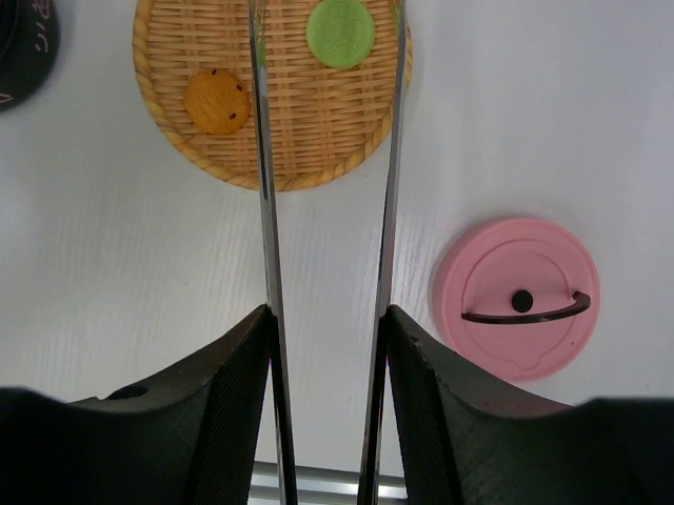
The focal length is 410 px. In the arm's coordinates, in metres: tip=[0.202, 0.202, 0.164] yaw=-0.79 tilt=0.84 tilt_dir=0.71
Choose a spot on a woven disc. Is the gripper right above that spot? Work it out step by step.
Woven disc: at (331, 115)
Spot straight below the gripper: (313, 277)
Gap right in the picture ≈ 0.011 m
Gap up in the picture ≈ 0.110 m
Picture right, in the arm's axes = (cos(yaw), sin(yaw)) = (cos(-0.79), sin(-0.79)) = (0.704, -0.710)
Picture up, in the arm's axes = (-sin(yaw), cos(yaw)) = (0.710, 0.704)
Move = gap right × picture right + gap up × picture up = 0.011 × (0.704, -0.710) + 0.110 × (0.710, 0.704) = (0.086, 0.070) m
Target = tip + move = (0.202, 0.202) + (0.086, 0.070) = (0.288, 0.272) m
Length of the move = √(0.086² + 0.070²) = 0.111 m
Lined up (within 0.02 m)? 0.111 ≥ 0.02, so no
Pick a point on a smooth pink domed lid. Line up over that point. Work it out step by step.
Smooth pink domed lid: at (516, 288)
Spot straight below the gripper: (313, 277)
Gap right in the picture ≈ 0.146 m
Gap up in the picture ≈ -0.008 m
Picture right, in the arm's axes = (cos(yaw), sin(yaw)) = (cos(-0.79), sin(-0.79)) = (0.704, -0.710)
Picture up, in the arm's axes = (-sin(yaw), cos(yaw)) = (0.710, 0.704)
Move = gap right × picture right + gap up × picture up = 0.146 × (0.704, -0.710) + (-0.008) × (0.710, 0.704) = (0.097, -0.109) m
Target = tip + move = (0.202, 0.202) + (0.097, -0.109) = (0.299, 0.093) m
Length of the move = √(0.097² + (-0.109)²) = 0.146 m
Already lined up (within 0.02 m)? 0.146 ≥ 0.02, so no
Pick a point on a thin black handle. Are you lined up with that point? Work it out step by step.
Thin black handle: at (583, 302)
Spot straight below the gripper: (313, 277)
Gap right in the picture ≈ 0.177 m
Gap up in the picture ≈ -0.013 m
Picture right, in the arm's axes = (cos(yaw), sin(yaw)) = (cos(-0.79), sin(-0.79)) = (0.704, -0.710)
Picture up, in the arm's axes = (-sin(yaw), cos(yaw)) = (0.710, 0.704)
Move = gap right × picture right + gap up × picture up = 0.177 × (0.704, -0.710) + (-0.013) × (0.710, 0.704) = (0.115, -0.135) m
Target = tip + move = (0.202, 0.202) + (0.115, -0.135) = (0.317, 0.067) m
Length of the move = √(0.115² + (-0.135)²) = 0.177 m
Lined up (within 0.02 m)? 0.177 ≥ 0.02, so no
